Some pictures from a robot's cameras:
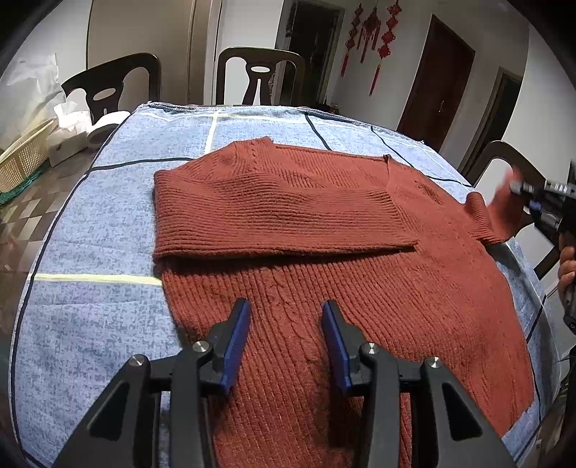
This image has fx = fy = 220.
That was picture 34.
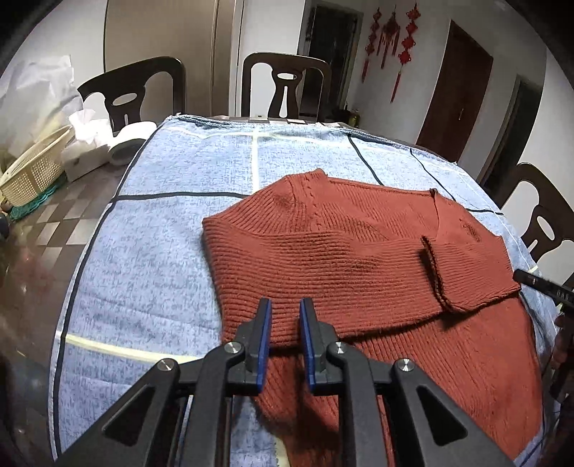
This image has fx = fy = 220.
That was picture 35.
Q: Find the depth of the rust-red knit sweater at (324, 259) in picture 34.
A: 16 centimeters
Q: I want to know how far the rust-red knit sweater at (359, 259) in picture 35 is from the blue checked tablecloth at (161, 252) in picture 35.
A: 16 centimeters
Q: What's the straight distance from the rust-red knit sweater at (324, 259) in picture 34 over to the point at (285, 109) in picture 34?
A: 36 centimeters
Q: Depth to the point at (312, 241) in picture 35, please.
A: 17 centimeters
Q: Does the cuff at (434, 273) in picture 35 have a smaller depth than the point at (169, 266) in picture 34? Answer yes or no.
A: No
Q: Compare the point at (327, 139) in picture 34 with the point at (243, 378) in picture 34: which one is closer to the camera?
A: The point at (243, 378) in picture 34
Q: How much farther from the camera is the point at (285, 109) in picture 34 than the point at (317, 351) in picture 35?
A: 30 centimeters
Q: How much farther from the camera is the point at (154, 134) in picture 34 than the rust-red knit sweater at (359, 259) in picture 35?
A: 10 centimeters
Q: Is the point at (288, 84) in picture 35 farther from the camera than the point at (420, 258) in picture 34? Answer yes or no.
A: Yes
